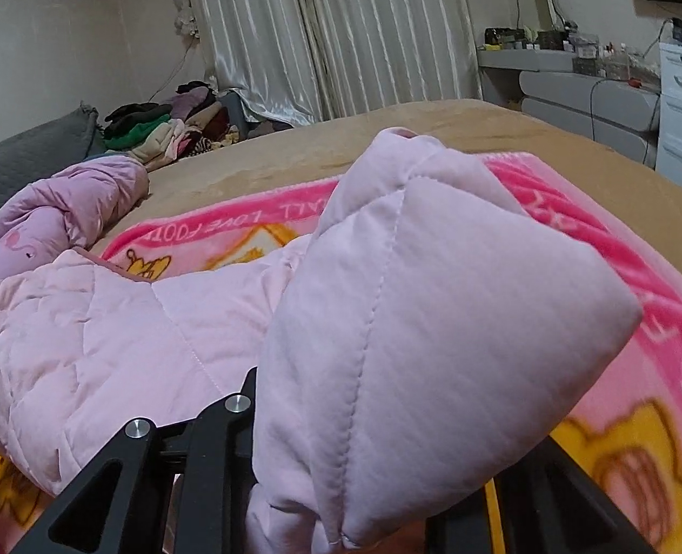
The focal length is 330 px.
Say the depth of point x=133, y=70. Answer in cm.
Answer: Its depth is about 207.1 centimetres.
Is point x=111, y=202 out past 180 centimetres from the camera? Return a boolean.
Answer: false
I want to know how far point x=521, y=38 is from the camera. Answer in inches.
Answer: The depth is 70.7 inches.
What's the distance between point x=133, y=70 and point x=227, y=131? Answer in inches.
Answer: roughly 48.7 inches
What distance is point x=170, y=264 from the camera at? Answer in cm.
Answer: Point x=170, y=264 sits about 55.1 centimetres away.
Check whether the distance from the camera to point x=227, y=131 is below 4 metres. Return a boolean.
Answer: true
